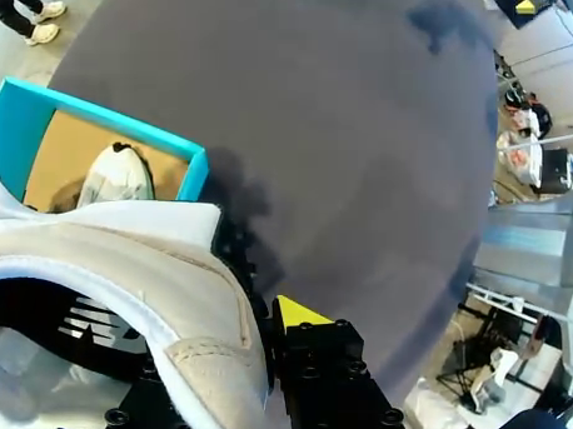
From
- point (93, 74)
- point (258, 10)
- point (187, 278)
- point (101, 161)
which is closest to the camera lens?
point (187, 278)

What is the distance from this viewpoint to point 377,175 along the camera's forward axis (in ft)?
1.44

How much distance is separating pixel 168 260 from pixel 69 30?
1.71m

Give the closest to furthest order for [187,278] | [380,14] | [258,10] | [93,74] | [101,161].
[187,278] → [101,161] → [93,74] → [258,10] → [380,14]

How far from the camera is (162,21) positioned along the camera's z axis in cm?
31.9

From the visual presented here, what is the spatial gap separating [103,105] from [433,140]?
2.006ft

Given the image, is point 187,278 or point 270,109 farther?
point 270,109

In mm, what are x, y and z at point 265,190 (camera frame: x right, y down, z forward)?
(-30, -35, 389)

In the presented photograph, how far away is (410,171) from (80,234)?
504 mm

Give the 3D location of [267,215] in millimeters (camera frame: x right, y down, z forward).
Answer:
(-29, 2, 392)

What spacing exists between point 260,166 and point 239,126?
68mm

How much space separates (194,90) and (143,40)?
0.452ft

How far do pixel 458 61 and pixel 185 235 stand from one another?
0.76 m

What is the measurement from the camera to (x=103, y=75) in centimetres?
30.3

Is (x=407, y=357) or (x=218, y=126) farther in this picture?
(x=407, y=357)

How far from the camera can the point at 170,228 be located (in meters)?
0.10

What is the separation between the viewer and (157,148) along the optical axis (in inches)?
12.71

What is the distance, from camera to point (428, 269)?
49.2cm

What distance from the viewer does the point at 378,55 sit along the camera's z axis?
0.43 meters

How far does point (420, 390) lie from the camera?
910mm

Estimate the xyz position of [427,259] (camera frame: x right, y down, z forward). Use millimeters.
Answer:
(292, 96, 488)

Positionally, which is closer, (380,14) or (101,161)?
(101,161)

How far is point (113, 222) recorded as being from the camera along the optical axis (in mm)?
94
